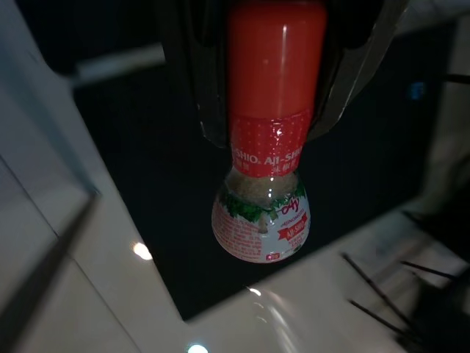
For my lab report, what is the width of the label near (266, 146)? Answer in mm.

It's about 21 mm across.

